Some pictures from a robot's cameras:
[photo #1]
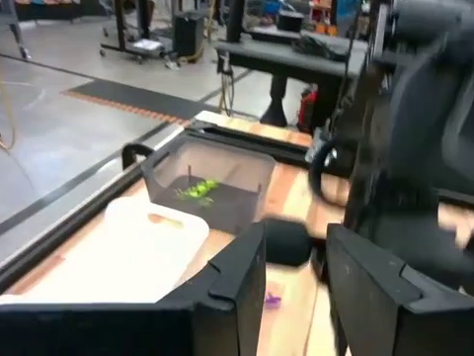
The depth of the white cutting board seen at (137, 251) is 46 cm.
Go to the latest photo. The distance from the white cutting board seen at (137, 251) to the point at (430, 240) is 39 cm.
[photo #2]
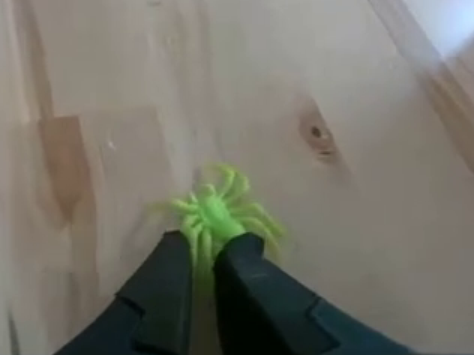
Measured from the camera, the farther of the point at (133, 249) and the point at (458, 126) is the point at (458, 126).
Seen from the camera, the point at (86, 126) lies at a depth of 13 cm.
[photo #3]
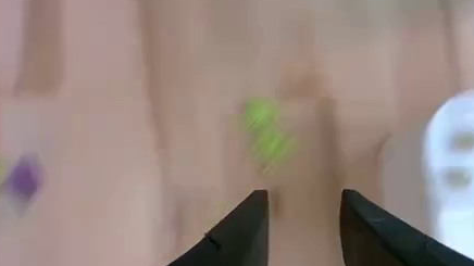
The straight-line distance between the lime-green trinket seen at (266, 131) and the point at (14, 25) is 18 cm.
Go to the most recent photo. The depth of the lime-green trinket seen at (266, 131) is 24 cm.
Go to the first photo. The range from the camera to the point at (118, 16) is 415 cm.
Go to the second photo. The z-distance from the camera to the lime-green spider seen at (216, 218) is 12 cm.
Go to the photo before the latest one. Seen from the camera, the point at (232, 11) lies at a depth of 16 cm.
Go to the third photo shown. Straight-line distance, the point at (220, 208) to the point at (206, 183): 2 cm.
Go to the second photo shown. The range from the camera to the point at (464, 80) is 15 cm.
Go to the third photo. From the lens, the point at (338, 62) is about 24 cm away.
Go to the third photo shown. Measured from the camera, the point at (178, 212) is 23 cm away.
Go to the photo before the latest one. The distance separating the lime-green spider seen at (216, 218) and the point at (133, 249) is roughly 2 cm.
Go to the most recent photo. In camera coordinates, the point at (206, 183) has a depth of 24 cm.
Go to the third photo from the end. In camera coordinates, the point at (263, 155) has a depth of 58 cm.
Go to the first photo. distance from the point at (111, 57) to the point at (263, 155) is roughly 424 cm
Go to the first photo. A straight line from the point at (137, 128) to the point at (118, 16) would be 229 cm long.
